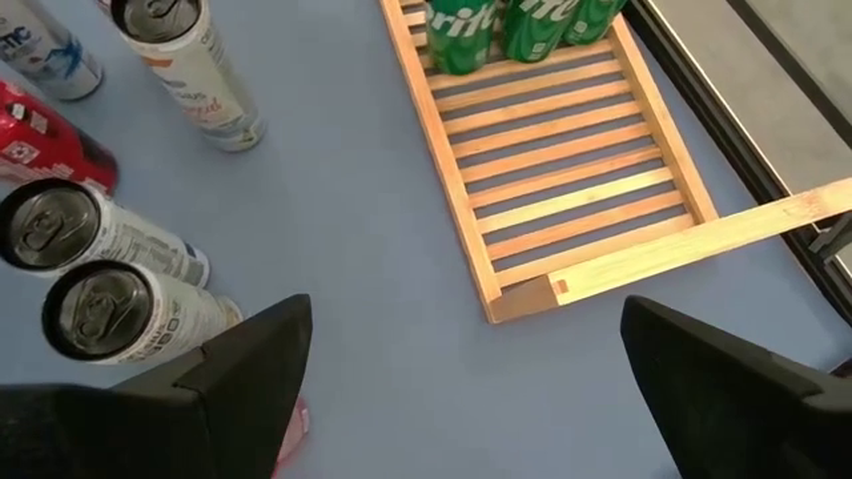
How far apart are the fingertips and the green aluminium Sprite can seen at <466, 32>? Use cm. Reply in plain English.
The gap between the jaw tips and the green aluminium Sprite can seen at <466, 32> is about 36.4 centimetres.
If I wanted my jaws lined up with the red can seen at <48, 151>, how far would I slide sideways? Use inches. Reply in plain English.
I need to move sideways to line up with the red can seen at <48, 151>, and the move is 11.6 inches to the left.
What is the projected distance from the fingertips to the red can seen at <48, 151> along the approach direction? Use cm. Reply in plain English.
The gripper's remaining advance to be level with the red can seen at <48, 151> is 22.4 centimetres.
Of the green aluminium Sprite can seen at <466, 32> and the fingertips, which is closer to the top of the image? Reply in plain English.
The green aluminium Sprite can seen at <466, 32> is nearer the top of the image than the fingertips.
